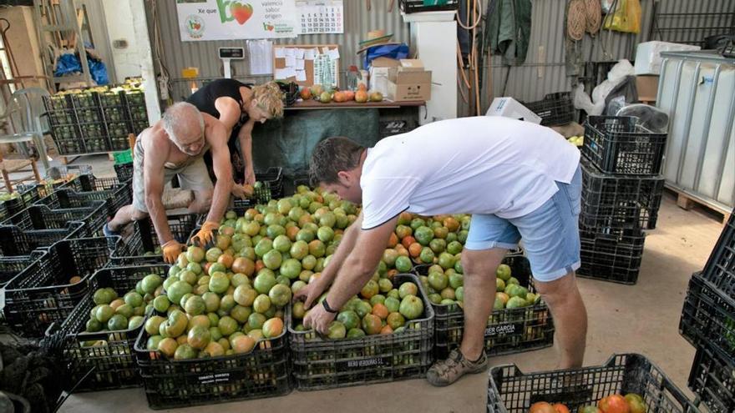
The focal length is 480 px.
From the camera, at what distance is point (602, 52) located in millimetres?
7414

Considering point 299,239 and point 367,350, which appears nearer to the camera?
point 367,350

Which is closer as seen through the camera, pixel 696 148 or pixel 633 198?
pixel 633 198

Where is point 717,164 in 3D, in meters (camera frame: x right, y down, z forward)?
(3.32, -0.40, 4.58)

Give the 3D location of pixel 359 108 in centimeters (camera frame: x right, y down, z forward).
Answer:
(-9, -115, 568)

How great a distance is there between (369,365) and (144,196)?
2274mm

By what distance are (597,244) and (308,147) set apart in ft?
10.9

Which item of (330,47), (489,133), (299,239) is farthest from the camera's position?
(330,47)

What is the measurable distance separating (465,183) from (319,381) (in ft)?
4.66

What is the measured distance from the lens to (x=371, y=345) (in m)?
2.62

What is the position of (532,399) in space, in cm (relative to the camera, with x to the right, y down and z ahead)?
(70, 82, 205)

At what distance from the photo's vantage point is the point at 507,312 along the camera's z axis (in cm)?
282

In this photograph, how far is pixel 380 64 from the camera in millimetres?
6367

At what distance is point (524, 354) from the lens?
295cm

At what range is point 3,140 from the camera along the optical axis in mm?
6668

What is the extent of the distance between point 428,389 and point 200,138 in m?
2.20

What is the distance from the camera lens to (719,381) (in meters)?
1.90

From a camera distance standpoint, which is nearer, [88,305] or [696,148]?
[88,305]

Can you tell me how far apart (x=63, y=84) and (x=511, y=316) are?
10.4 meters

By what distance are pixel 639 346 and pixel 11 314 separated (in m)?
3.96

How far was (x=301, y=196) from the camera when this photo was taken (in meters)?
3.84

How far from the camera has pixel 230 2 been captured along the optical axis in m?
6.77

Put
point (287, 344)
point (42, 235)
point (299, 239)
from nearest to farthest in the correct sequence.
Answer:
1. point (287, 344)
2. point (299, 239)
3. point (42, 235)
